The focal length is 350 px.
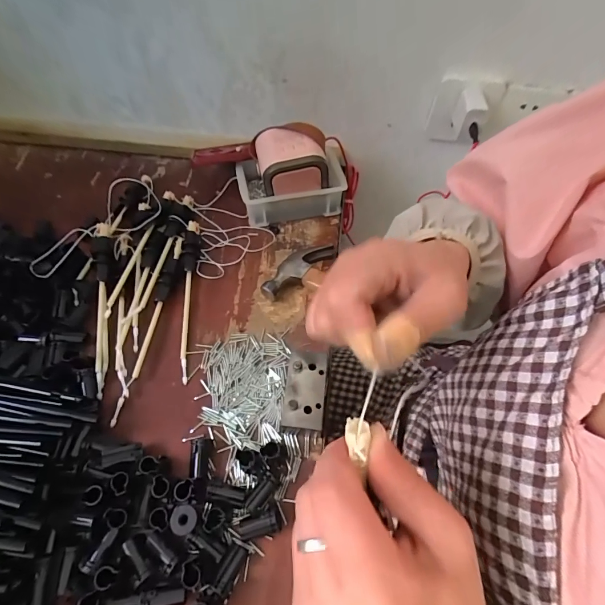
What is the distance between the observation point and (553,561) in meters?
0.158

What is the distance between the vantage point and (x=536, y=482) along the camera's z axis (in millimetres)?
173

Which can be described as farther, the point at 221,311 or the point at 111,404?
the point at 221,311

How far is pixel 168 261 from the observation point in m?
0.456

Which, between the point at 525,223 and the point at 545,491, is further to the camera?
the point at 525,223

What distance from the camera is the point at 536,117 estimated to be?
232mm

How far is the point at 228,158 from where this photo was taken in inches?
19.26

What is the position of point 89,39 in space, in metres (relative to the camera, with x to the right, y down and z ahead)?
(-0.306, -0.379, 0.500)

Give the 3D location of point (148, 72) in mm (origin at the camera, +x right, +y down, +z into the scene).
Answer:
(-238, -354, 536)

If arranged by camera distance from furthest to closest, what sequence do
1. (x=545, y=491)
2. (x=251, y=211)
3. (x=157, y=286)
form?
1. (x=251, y=211)
2. (x=157, y=286)
3. (x=545, y=491)

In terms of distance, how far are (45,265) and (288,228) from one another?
0.324m

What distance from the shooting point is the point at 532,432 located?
7.21 inches

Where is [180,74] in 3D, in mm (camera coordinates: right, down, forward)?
(-186, -346, 527)

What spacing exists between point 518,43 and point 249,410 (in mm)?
547

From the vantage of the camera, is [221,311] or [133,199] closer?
[221,311]

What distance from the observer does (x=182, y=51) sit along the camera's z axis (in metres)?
0.481

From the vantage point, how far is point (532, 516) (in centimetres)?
17.0

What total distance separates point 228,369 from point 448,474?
0.245 meters

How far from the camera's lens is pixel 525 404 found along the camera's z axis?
192 millimetres

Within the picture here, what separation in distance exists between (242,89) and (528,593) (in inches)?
22.87

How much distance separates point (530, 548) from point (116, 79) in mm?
730

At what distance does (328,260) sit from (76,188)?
42.7 centimetres

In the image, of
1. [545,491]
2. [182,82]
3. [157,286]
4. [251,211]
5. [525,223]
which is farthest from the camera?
[182,82]
